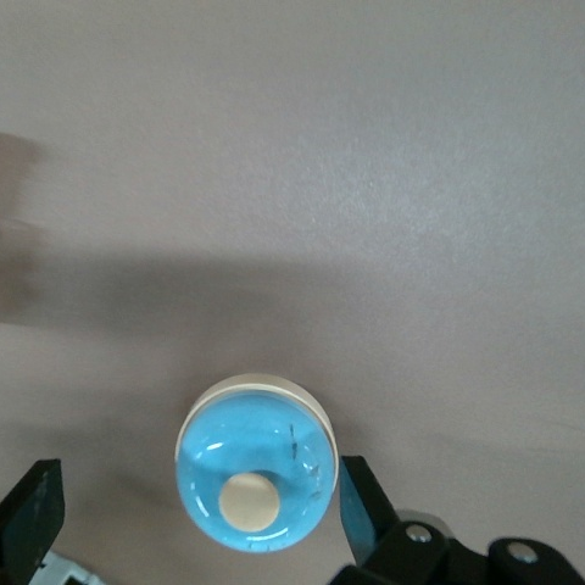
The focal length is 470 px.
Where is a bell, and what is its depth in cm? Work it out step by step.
Pixel: (256, 479)
Edge pixels: (257, 374), (257, 552)
Span in pixels = 552 − 374 = 178 px
Real span ≈ 6.3 cm
Depth = focal length × real span / span in pixels = 470 × 6.3 / 178 = 16.6 cm
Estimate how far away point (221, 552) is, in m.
0.202
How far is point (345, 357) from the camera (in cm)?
18.7
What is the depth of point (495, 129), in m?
0.171
